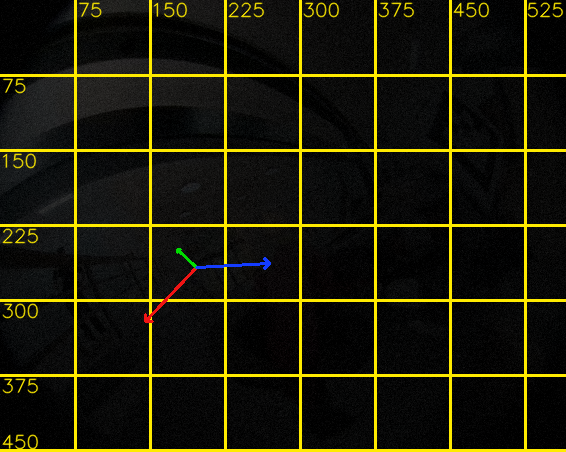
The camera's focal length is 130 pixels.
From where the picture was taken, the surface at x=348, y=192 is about 477 cm away.
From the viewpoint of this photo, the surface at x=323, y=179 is 523 cm away.
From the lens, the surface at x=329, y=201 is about 361 cm away.
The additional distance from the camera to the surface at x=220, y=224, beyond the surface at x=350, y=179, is 219 cm.
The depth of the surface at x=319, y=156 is 25 cm.
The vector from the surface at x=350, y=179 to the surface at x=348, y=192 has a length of 56 cm.
